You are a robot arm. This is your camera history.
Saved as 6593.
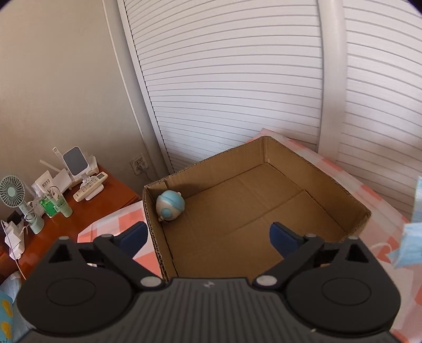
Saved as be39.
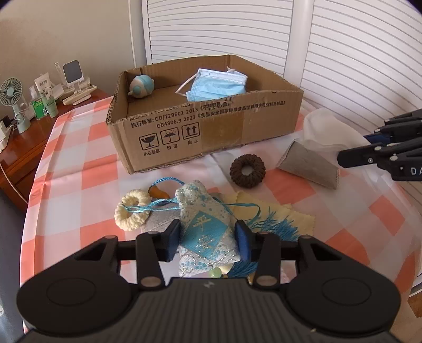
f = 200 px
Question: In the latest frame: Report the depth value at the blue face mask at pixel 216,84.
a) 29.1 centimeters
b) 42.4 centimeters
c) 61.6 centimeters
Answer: a

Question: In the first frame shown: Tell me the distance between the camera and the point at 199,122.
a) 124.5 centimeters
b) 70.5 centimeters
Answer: b

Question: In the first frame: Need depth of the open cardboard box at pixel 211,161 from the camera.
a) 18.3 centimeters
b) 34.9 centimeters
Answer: b

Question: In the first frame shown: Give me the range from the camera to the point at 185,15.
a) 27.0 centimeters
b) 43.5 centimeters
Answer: b

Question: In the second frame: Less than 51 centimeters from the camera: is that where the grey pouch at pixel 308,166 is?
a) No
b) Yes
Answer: b

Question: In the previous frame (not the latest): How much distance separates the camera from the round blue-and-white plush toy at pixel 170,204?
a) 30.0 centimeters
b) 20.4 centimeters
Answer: a

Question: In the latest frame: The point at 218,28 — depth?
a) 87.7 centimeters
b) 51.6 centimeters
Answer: b

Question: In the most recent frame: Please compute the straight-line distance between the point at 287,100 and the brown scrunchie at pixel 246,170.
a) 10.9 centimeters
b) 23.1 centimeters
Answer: a

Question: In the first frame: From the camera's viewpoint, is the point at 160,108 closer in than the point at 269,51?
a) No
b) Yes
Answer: a

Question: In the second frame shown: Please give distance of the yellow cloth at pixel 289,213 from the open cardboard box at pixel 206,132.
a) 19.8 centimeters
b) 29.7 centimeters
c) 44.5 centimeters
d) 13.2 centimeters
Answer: d

